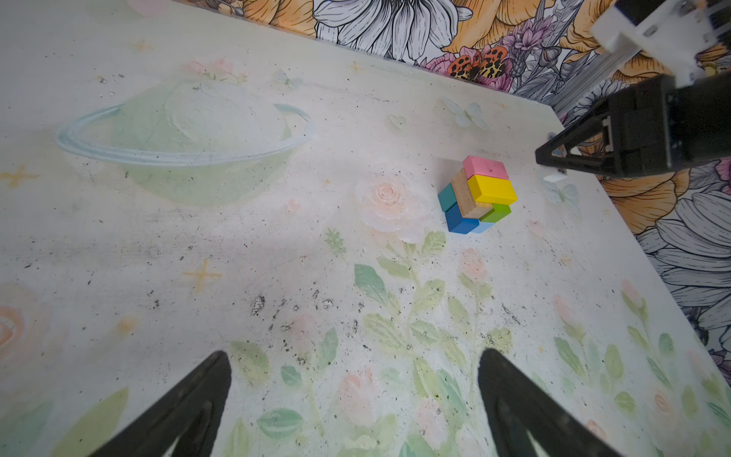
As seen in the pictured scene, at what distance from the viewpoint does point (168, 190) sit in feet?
0.900

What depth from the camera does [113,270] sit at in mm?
227

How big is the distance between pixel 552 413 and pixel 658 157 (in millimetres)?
226

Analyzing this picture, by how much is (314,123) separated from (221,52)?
0.585 ft

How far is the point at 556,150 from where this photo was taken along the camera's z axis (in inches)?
10.59

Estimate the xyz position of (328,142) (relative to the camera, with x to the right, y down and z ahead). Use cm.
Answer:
(-4.2, -10.6, 38.0)

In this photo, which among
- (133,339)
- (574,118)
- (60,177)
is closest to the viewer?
(133,339)

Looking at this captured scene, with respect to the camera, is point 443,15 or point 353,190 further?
point 443,15

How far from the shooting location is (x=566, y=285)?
40.4 centimetres

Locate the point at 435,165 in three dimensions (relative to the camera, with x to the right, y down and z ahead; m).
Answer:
(0.133, -0.086, 0.435)

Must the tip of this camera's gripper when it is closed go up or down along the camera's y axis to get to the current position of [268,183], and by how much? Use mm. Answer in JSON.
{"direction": "up", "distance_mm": 93}

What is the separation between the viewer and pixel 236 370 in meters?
0.223

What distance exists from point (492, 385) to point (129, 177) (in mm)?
349

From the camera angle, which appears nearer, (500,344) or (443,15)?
(500,344)

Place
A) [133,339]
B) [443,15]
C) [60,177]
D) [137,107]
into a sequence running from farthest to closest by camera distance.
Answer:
[443,15], [137,107], [60,177], [133,339]

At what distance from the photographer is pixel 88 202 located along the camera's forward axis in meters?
0.246

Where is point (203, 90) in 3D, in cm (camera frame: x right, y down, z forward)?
(-20.9, -16.5, 35.1)

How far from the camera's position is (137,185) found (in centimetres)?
26.7

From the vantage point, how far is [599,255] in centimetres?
46.8

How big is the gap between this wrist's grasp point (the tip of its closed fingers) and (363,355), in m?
0.185

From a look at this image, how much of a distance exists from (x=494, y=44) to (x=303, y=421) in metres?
0.744

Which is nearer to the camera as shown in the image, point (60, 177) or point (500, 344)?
point (60, 177)

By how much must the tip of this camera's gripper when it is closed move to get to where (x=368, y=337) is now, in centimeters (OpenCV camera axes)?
(1.3, 6.5, 17.7)

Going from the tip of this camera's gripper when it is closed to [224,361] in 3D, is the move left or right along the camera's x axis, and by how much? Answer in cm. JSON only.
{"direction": "left", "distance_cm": 4.6}

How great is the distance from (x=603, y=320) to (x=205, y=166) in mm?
599

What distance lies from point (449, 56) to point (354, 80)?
0.277m

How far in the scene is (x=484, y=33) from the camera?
565 millimetres
